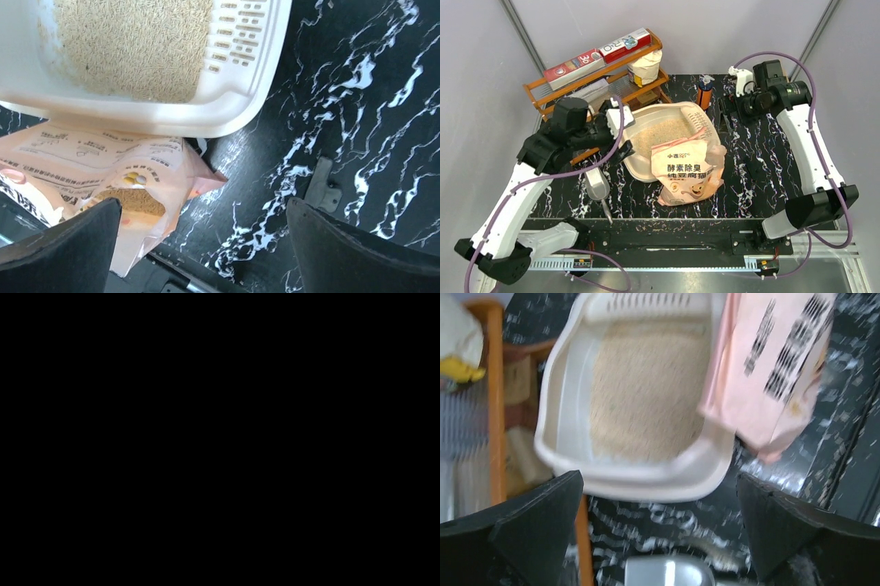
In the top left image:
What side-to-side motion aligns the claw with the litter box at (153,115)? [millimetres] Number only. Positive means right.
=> -53
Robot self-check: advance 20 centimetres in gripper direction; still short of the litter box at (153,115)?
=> No
